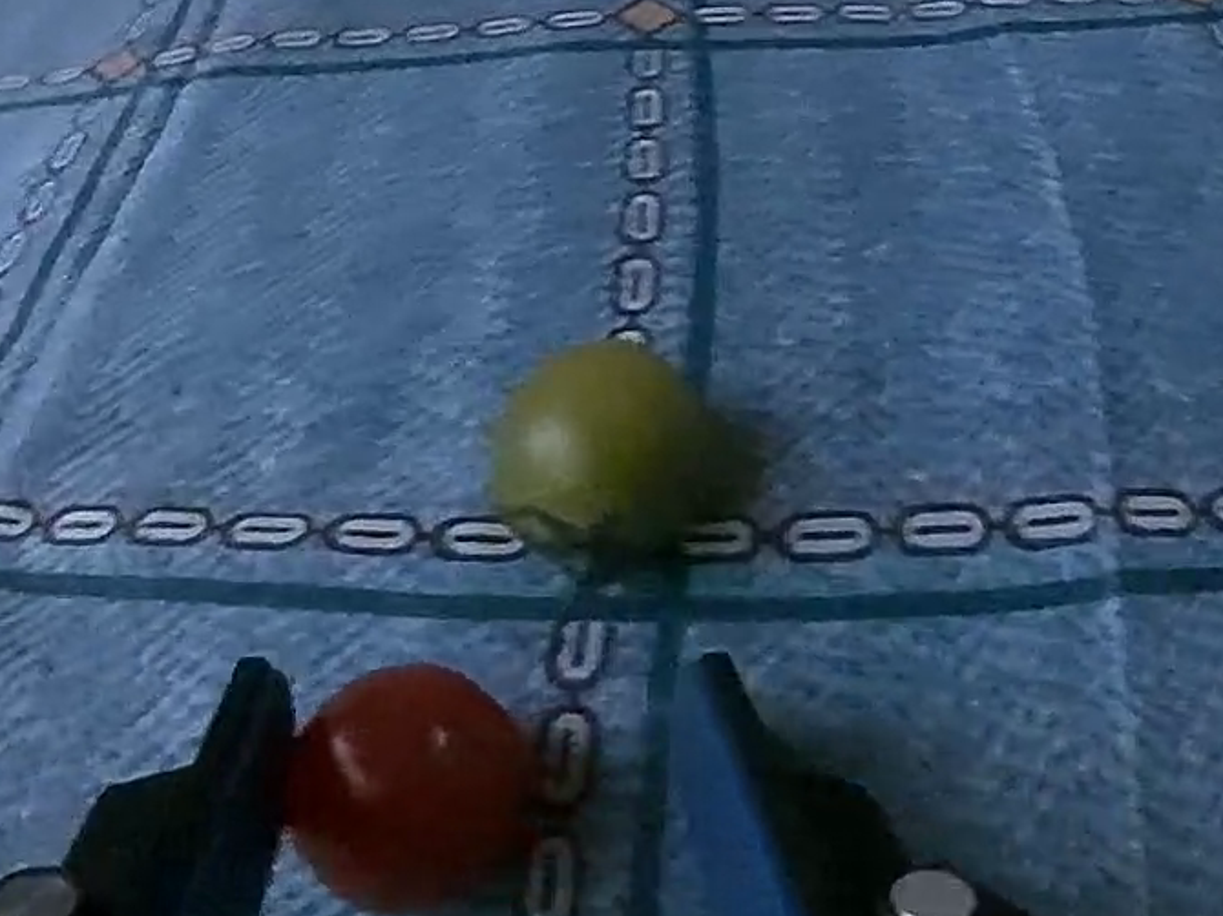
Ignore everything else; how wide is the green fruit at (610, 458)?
2.8cm

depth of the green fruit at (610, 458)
Roughly 13.8cm from the viewpoint.

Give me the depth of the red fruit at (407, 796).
That's 11.0cm.

